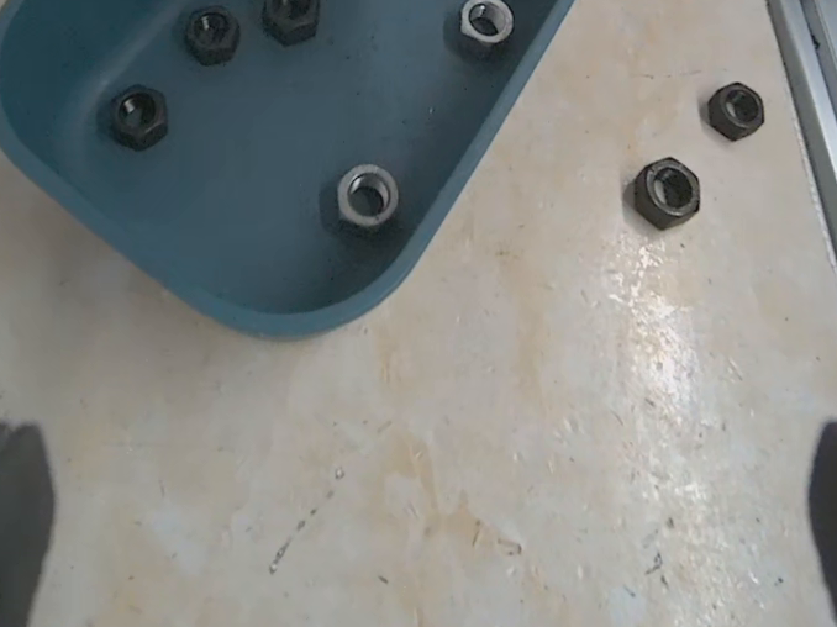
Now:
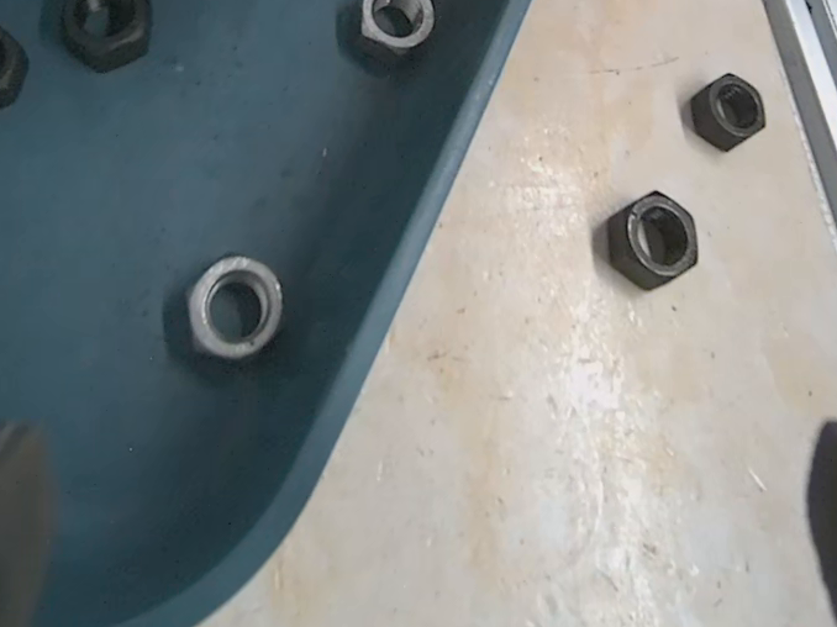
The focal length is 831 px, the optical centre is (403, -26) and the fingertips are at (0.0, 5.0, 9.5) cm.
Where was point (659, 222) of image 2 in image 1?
[671, 179]
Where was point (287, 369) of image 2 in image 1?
[391, 236]
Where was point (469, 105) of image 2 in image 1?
[515, 77]
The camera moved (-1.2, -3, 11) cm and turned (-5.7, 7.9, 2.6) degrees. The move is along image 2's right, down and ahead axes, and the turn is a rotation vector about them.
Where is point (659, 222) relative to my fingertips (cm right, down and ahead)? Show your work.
Same point in image 1: (671, 179)
Lens distortion: small
Without the rotation = (671, 179) rotated by (5.7, -7.9, -2.6) degrees = (552, 79)
Shift in y = 79 - 222 = -143 px
Pixels from centre = 79 - (-26) = 105 px
Depth = (focal length · move down - pixels from centre · move ahead) / shift = (831 · (-3) - 105 · 11) / (-143) = (-2493 - 1155) / (-143) = -3648 / (-143) = 25.5 cm
Right of the camera ≈ 7.8 cm
Down from the camera ≈ 7.1 cm
From the fingertips = (right, down, depth) - fingertips = (7.8, 7.1, 25.5) - (0.0, 5.0, 9.5) = (7.8, 2.1, 16.0) cm
Would the fingertips close on that exact spot? no
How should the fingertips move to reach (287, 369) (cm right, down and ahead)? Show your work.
Same point in image 1: (391, 236)
Lens distortion: small
Without the rotation = (391, 236) rotated by (5.7, -7.9, -2.6) degrees = (287, 153)
Shift in y = 153 - 369 = -216 px
Pixels from centre = 153 - (-26) = 179 px
Depth = (focal length · move down - pixels from centre · move ahead) / shift = (831 · (-3) - 179 · 11) / (-216) = (-2493 - 1969) / (-216) = -4462 / (-216) = 20.7 cm
Right of the camera ≈ -2.9 cm
Down from the camera ≈ 9.1 cm
From the fingertips = (right, down, depth) - fingertips = (-2.9, 9.1, 20.7) - (0.0, 5.0, 9.5) = (-2.9, 4.1, 11.2) cm
Would the fingertips close on that exact spot? no
